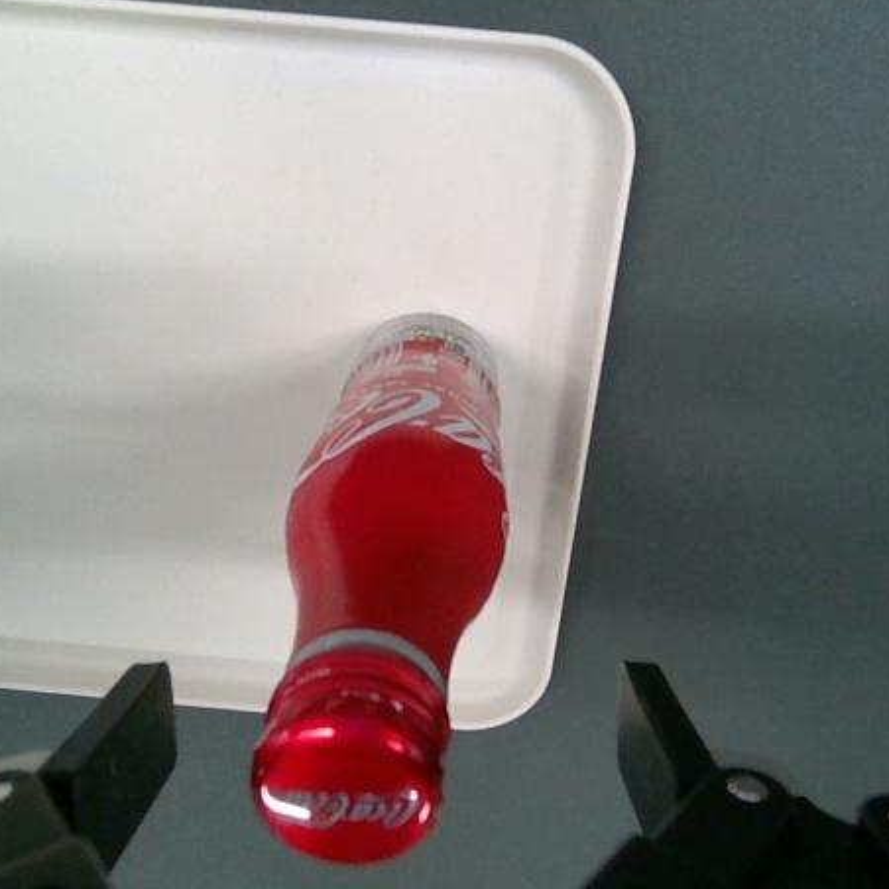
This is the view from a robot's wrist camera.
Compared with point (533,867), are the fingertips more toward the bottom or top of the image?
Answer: The fingertips are nearer the top of the image than point (533,867).
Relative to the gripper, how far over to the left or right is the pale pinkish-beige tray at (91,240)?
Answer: Compared with the fingertips, the pale pinkish-beige tray sits off to the side by 111 millimeters to the left.
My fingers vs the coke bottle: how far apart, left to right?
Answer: Taken left-right from the claw, the coke bottle is located 2 millimeters to the right.
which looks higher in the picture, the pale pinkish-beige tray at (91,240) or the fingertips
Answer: The pale pinkish-beige tray at (91,240) is higher in the picture.
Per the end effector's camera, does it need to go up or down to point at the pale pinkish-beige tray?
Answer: In the camera picture, the jaws need to travel toward the pale pinkish-beige tray by going up.
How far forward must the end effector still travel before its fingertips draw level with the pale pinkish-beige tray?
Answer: Only counting the approach direction, the pale pinkish-beige tray is forward of the fingertip plane by 121 millimeters.
